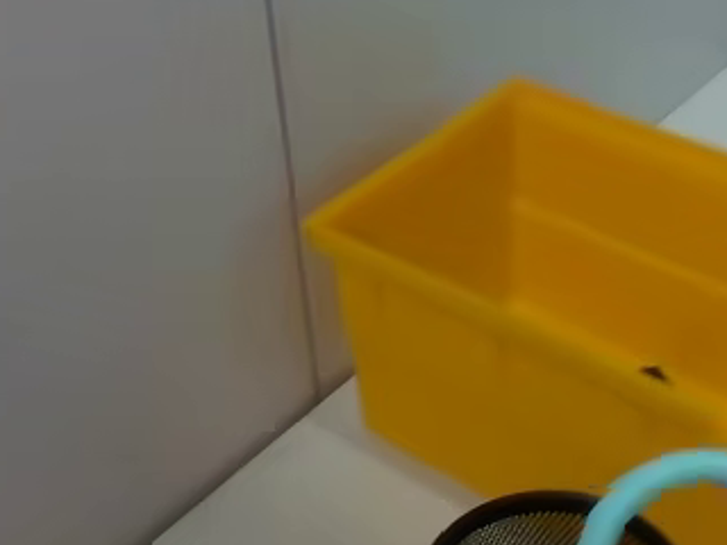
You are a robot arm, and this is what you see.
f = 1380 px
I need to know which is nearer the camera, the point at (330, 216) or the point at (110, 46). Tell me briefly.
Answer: The point at (110, 46), by the look of it.
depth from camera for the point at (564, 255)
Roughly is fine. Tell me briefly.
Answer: Depth: 63 cm.
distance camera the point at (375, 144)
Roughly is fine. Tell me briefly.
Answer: About 60 cm.
